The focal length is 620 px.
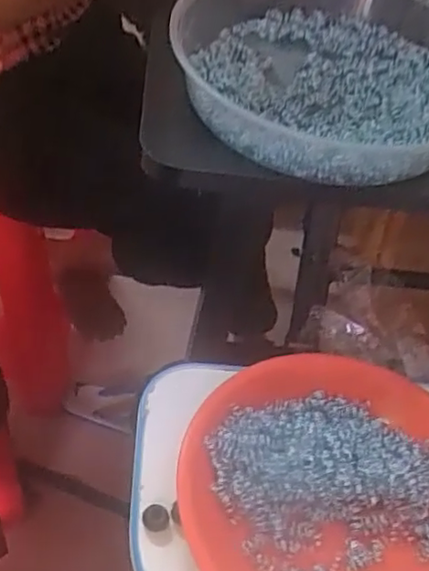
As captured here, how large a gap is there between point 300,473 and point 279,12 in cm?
37.6

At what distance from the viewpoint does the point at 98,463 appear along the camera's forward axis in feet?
3.399

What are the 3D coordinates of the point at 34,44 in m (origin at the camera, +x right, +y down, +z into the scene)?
(-0.199, -0.260, 0.704)

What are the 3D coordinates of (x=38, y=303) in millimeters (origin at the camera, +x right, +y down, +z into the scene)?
(-280, 28, 971)

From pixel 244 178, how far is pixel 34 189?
0.241 meters

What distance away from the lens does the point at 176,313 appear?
44.19 inches

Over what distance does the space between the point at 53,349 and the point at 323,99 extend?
0.660m

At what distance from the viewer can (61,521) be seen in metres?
0.930

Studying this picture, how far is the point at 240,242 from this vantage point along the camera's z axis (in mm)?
770

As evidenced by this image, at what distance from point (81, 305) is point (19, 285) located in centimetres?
10.1

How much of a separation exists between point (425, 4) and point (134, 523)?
1.503ft

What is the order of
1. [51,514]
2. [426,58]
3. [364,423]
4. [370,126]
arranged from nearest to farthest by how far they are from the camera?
[364,423]
[370,126]
[426,58]
[51,514]

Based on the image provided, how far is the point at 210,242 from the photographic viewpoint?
2.527 ft

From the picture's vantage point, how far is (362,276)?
0.556 m

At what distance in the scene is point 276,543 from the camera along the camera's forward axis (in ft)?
1.159

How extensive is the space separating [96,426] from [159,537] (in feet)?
2.477

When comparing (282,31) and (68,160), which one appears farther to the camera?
(68,160)

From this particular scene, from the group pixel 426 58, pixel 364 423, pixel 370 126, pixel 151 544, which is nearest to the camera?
pixel 151 544

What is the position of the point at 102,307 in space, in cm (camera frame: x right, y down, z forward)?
(-17.8, 3.5, 98.1)

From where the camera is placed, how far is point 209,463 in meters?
0.370

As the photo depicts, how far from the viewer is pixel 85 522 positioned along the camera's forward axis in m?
0.941

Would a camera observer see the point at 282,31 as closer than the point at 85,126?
Yes

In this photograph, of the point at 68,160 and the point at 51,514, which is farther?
the point at 51,514
